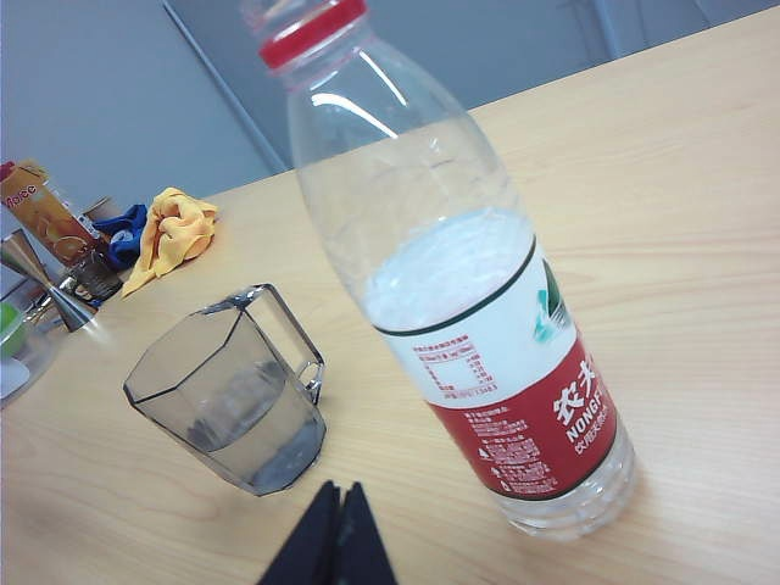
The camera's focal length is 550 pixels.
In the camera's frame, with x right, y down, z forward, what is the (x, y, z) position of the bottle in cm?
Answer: (1.9, 0.1, 16.0)
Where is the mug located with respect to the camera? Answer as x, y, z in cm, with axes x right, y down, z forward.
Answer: (-8.8, 5.7, 30.0)
